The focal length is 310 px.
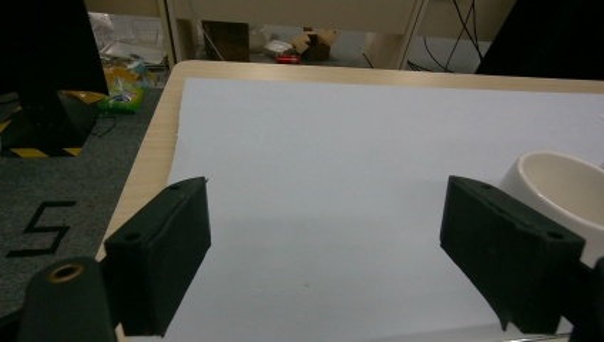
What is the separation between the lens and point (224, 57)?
1.78 meters

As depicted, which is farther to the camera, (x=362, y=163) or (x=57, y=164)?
(x=57, y=164)

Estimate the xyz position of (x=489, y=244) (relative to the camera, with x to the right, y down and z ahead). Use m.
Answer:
(0.050, 0.019, 0.081)

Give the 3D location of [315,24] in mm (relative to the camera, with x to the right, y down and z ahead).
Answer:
(71, -732, 1536)

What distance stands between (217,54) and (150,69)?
0.37m

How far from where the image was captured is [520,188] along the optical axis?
16.8 cm

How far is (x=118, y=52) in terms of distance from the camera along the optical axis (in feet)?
5.65

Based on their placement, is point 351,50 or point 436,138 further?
point 351,50

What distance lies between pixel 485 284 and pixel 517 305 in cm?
1.1

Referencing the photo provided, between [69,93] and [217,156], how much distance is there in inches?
62.30

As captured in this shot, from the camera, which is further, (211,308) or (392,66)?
(392,66)

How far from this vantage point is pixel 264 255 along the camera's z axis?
0.20m

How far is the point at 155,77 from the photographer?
165.1 cm

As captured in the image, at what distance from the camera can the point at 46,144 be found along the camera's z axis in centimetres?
120.0

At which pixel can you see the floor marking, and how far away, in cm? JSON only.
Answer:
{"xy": [43, 228], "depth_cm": 94.8}

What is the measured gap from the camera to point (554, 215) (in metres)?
0.15

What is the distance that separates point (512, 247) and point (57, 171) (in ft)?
4.63

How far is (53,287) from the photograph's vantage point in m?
0.06
